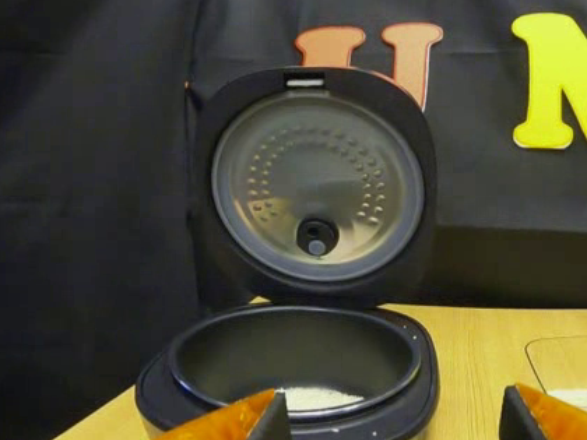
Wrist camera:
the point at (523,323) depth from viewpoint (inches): 26.4
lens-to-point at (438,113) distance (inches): 30.2
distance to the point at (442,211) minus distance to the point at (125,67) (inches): -4.6
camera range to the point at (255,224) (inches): 16.2
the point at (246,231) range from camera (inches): 16.2
